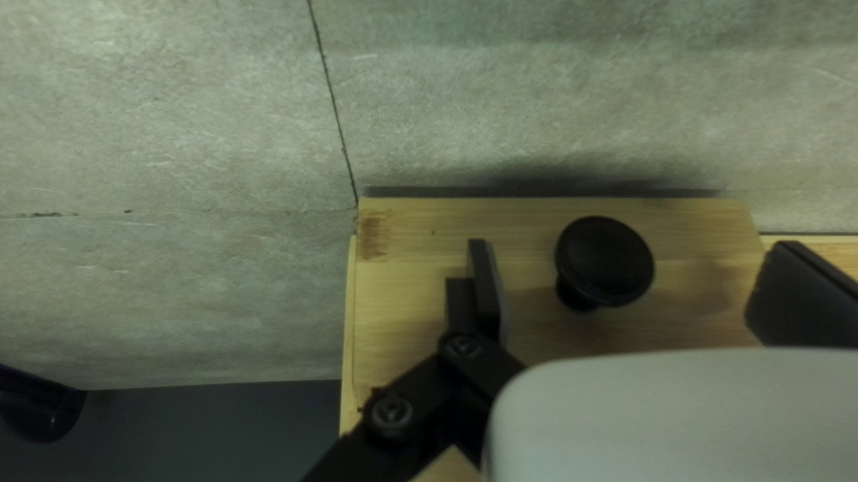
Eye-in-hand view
The black knob at (603, 256) has a width of 0.032 m.
As far as I can tell, the black knob at (603, 256) is 0.156 m from the camera.
